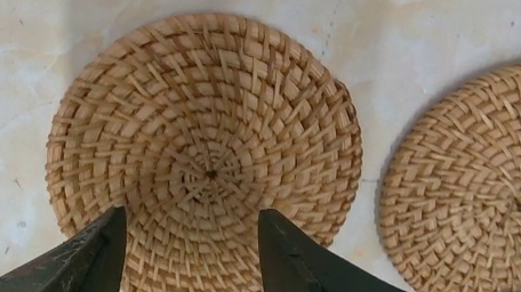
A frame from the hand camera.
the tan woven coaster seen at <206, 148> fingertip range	2.2 cm
